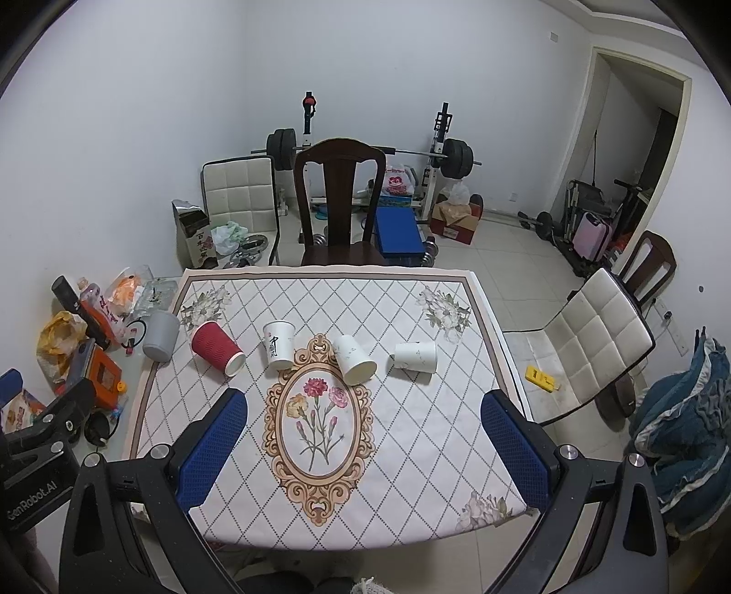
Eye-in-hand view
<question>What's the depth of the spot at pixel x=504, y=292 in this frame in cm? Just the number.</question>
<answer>186.8</answer>
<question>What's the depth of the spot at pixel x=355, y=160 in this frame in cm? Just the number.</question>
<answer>114.7</answer>
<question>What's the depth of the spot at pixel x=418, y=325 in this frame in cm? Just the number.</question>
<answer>68.6</answer>
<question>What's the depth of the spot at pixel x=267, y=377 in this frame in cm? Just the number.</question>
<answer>56.4</answer>
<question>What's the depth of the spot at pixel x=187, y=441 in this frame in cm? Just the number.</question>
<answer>7.2</answer>
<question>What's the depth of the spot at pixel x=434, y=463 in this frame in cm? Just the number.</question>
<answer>46.7</answer>
